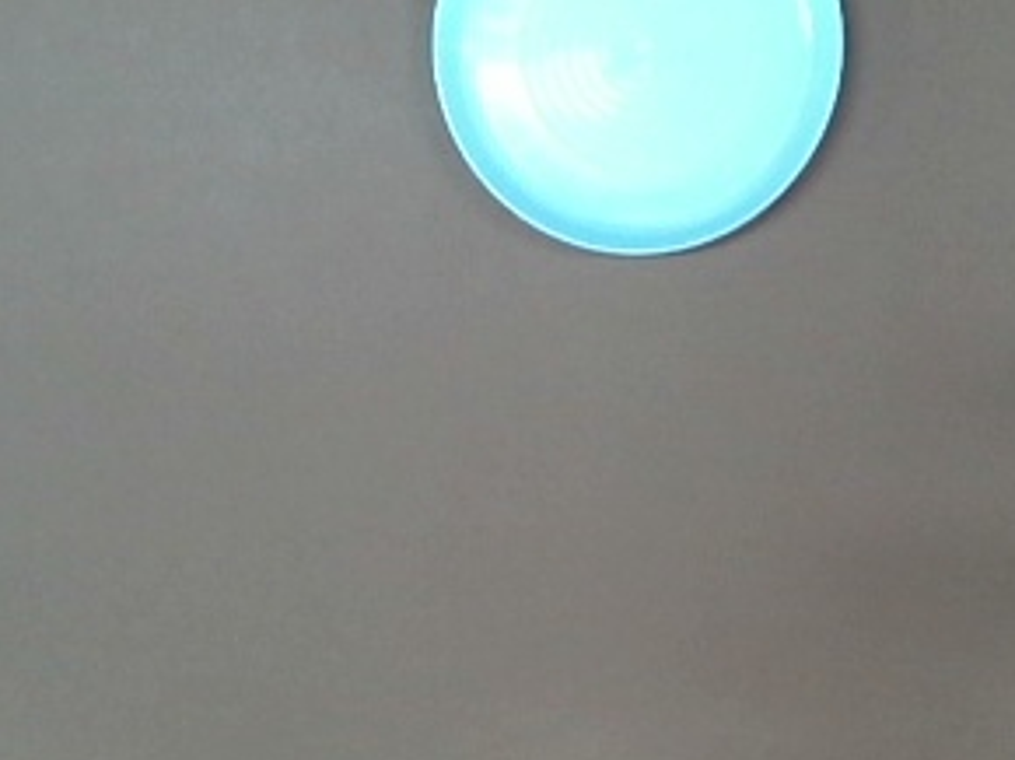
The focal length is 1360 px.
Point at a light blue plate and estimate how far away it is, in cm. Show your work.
Location: (638, 19)
Endpoints: (435, 43), (841, 43)
Span in the image = 841 − 435 = 406 px
Physical span ≈ 18.4 cm
Depth = focal length × physical span ÷ span in the image = 1360 × 18.4 ÷ 406 = 61.6 cm
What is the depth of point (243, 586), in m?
0.677
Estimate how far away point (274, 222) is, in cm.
64.9
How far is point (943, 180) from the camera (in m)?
0.629
